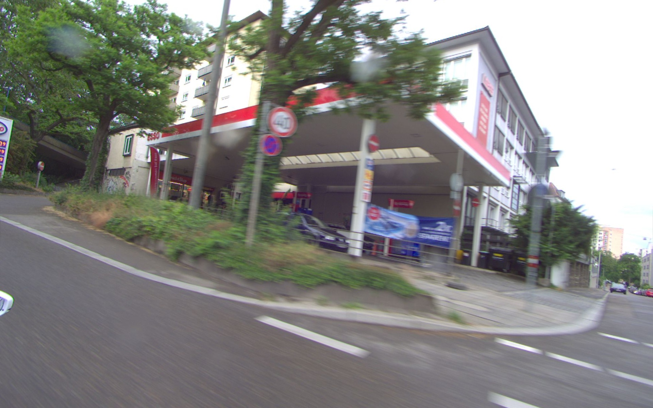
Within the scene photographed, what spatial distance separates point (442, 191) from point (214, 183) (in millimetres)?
24550

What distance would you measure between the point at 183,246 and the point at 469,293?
749 centimetres

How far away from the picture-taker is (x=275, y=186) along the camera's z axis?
26.4 feet

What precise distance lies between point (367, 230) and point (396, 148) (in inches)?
273

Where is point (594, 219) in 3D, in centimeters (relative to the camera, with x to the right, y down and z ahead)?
(1438, 33, 1810)

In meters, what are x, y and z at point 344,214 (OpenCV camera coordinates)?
(1.47, 0.10, 30.52)

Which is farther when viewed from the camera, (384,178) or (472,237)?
(384,178)

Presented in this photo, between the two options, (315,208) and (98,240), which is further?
(315,208)

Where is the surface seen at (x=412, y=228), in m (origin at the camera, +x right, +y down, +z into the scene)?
(2.88, 0.52, 11.44)

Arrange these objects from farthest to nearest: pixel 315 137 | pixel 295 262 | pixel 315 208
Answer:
pixel 315 208
pixel 315 137
pixel 295 262

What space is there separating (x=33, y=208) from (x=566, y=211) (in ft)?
88.2

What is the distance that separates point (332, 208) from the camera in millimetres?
31540

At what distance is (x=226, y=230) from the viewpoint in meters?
8.35

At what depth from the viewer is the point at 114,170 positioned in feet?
113

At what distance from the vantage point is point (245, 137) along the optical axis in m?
18.8

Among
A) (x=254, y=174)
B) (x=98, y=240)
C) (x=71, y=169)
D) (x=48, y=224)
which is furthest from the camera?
(x=71, y=169)

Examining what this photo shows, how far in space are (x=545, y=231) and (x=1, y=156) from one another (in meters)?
33.8

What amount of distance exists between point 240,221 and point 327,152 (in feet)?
42.3

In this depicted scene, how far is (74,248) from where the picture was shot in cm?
789

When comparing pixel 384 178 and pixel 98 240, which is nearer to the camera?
pixel 98 240

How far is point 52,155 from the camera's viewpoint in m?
35.0

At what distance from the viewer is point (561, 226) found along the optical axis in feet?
59.7

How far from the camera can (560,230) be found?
59.0 feet
